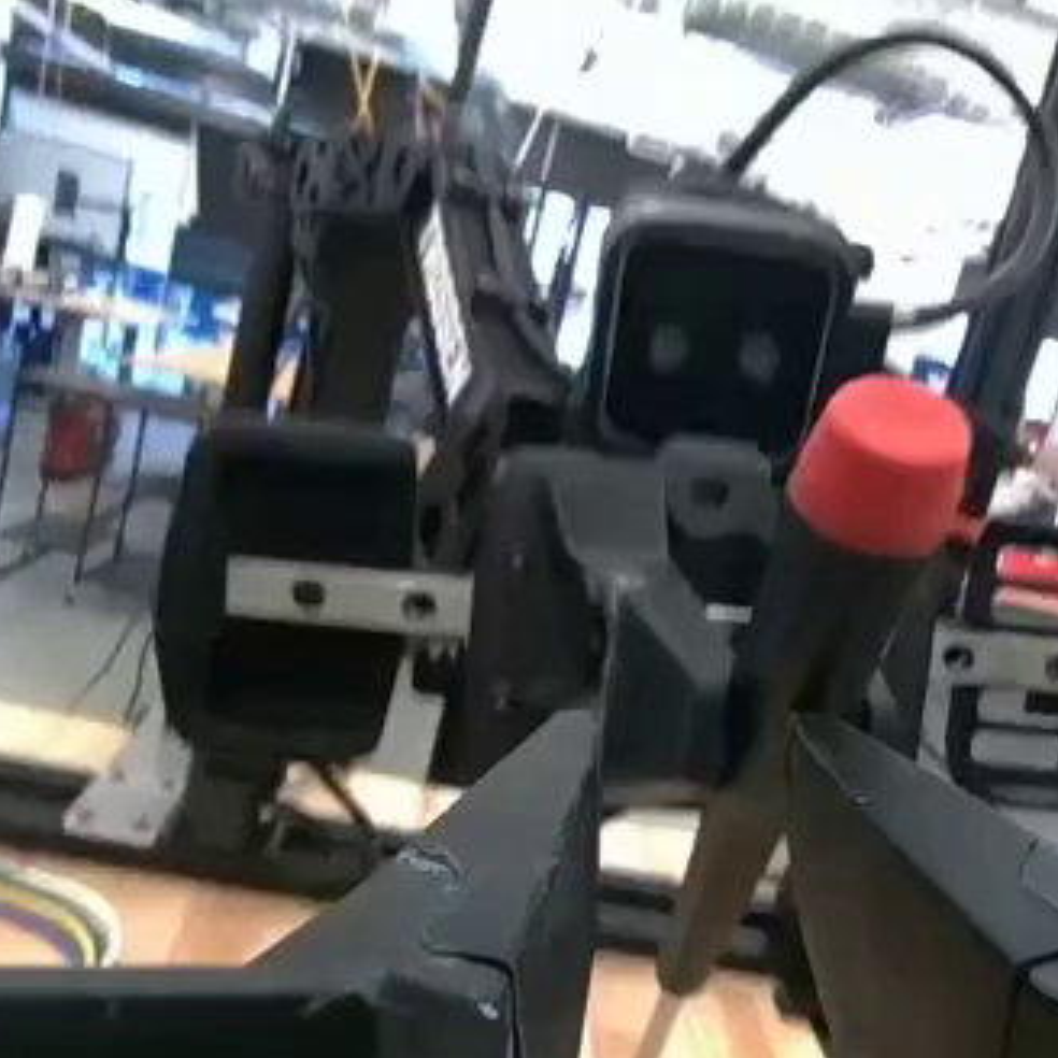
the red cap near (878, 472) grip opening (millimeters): 14
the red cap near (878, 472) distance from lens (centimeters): 8.7
